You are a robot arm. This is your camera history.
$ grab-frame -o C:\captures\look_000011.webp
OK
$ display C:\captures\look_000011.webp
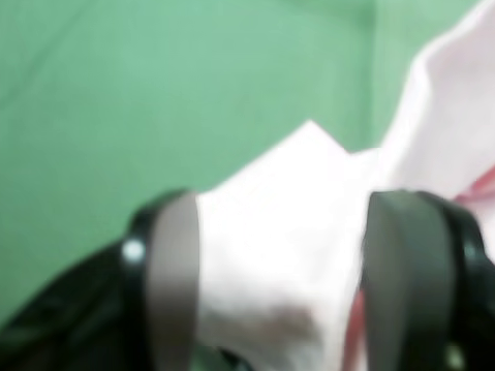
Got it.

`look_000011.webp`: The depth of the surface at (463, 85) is 23 centimeters.
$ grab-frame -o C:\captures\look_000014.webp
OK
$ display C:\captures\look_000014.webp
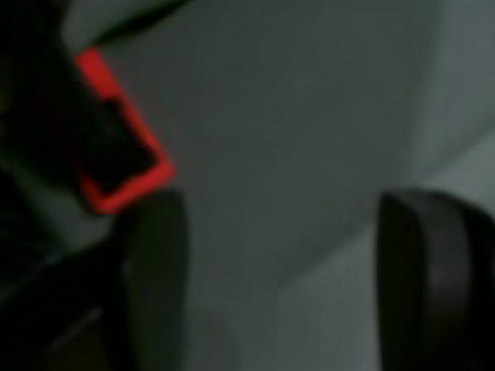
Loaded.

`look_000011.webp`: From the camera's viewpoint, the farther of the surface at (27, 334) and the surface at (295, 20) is the surface at (295, 20).
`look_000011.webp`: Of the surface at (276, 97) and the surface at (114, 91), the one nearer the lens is the surface at (276, 97).
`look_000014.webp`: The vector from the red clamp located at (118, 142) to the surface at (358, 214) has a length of 8 centimeters.
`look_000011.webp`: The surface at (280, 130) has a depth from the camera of 29 centimeters.
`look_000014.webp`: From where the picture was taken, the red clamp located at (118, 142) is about 18 centimeters away.
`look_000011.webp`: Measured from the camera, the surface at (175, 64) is 33 centimeters away.
